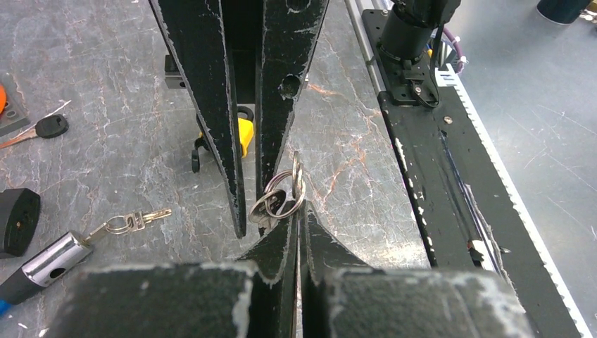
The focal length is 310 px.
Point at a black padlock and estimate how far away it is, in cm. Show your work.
Position in the image: (19, 200)
Edges: (20, 189), (20, 255)
Size in the image = 255 - 189 = 66 px
Physical size ≈ 5.6 cm
Distance = focal length · physical size / size in the image = 310 · 5.6 / 66 = 26.3 cm
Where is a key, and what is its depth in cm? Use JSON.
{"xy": [51, 128], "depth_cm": 31.6}
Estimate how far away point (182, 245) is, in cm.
27.7
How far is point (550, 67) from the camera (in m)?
0.476
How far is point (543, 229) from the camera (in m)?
0.326
